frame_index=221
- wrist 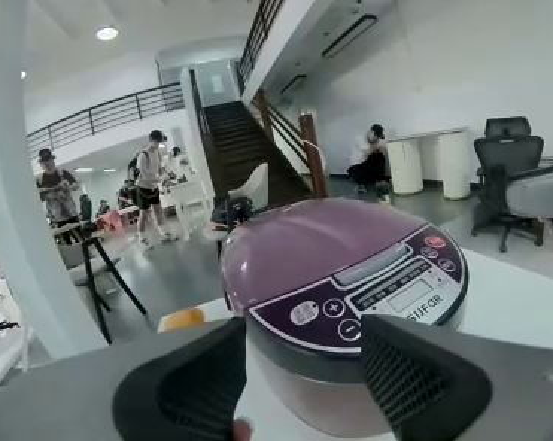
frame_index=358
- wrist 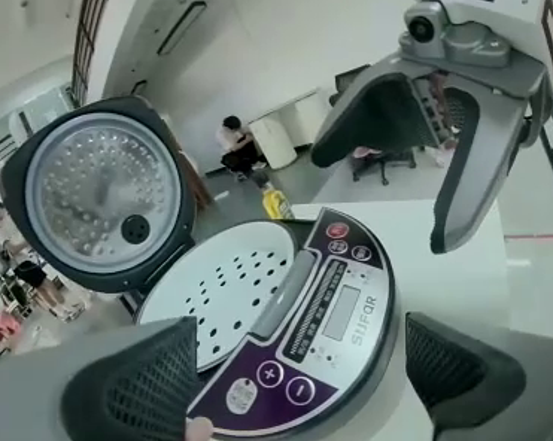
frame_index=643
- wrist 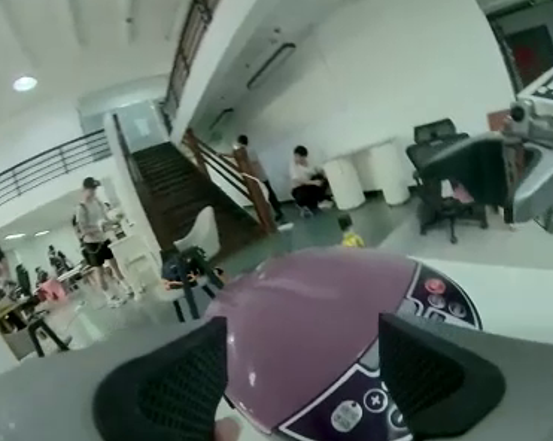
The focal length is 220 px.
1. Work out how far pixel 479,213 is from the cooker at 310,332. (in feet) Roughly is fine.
8 ft
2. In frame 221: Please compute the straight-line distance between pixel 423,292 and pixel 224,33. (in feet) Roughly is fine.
25 ft
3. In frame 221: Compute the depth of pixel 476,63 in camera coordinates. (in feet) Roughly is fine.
5 ft
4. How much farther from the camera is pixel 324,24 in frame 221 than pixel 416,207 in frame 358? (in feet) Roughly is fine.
7 ft
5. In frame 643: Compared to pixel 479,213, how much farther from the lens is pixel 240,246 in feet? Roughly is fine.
5 ft
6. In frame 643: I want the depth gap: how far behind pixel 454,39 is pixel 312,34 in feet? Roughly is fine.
4 ft
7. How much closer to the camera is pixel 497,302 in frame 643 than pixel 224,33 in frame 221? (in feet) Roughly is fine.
16 ft
